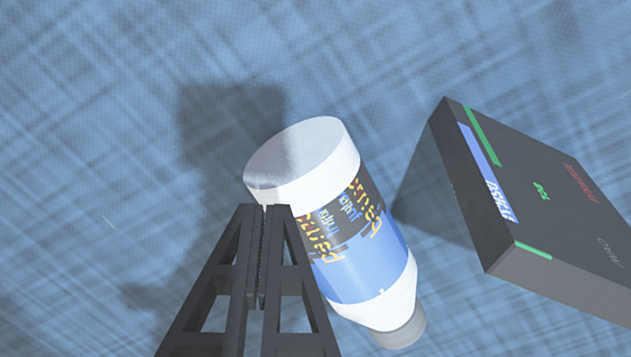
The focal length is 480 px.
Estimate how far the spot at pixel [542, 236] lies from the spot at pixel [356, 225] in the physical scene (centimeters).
7.1 cm
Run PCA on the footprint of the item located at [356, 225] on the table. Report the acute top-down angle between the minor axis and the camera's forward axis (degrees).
63°
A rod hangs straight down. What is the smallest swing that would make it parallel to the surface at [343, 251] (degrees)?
80°
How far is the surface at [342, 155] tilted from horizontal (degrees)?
60°
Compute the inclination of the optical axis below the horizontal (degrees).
56°
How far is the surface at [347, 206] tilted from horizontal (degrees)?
36°
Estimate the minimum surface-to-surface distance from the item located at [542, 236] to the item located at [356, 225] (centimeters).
2.9 cm
